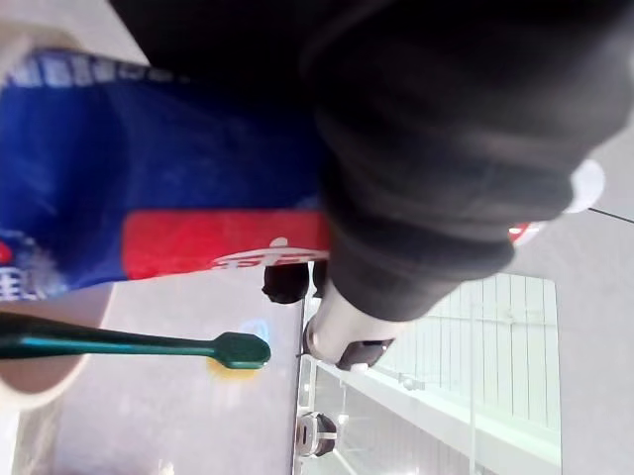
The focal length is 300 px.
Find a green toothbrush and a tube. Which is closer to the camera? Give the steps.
Green toothbrush: at (128, 344), depth ≈ 10.5 cm
Tube: at (168, 168), depth ≈ 6.8 cm
Compare the depths: 6.8 < 10.5
Answer: tube
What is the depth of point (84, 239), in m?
0.065
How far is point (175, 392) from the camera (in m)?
0.364
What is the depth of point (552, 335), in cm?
70.0
